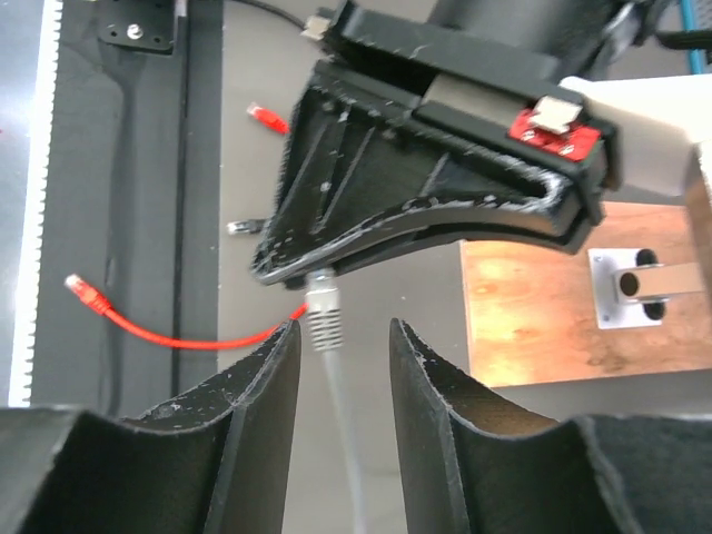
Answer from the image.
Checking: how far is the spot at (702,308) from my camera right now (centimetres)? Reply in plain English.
The spot at (702,308) has a depth from the camera of 58.1cm.
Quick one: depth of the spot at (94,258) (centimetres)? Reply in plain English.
From the lens, the spot at (94,258) is about 40.0cm away.
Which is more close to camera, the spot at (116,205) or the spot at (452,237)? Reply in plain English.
In the depth comparison of the spot at (116,205) and the spot at (452,237), the closer one is the spot at (452,237).
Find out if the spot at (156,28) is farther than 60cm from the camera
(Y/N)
N
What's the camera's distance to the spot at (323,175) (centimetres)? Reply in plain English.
From the lens, the spot at (323,175) is about 16.1cm away.
